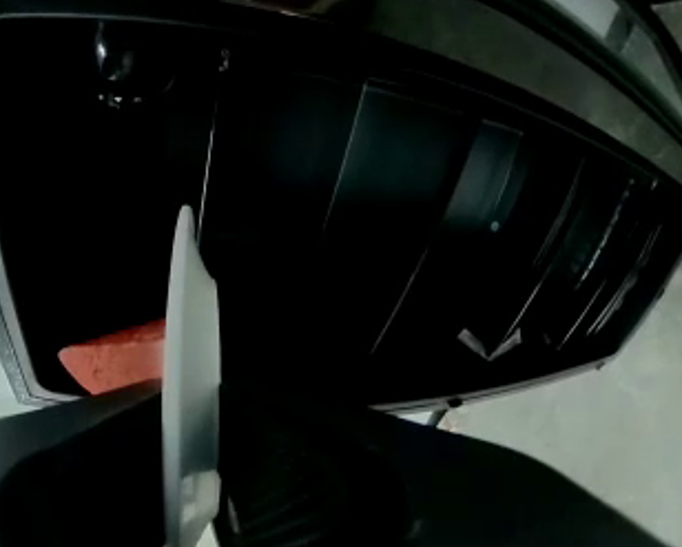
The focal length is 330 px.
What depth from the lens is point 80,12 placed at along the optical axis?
9.7 centimetres

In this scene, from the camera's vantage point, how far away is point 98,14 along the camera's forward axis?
0.10 meters

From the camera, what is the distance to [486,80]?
20.3 cm

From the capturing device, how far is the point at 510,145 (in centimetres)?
66.3

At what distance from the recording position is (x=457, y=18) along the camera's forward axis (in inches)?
5.09

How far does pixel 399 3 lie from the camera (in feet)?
0.39

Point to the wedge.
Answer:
(111,359)

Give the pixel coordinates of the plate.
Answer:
(191,364)

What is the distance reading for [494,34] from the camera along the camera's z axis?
13.9 cm
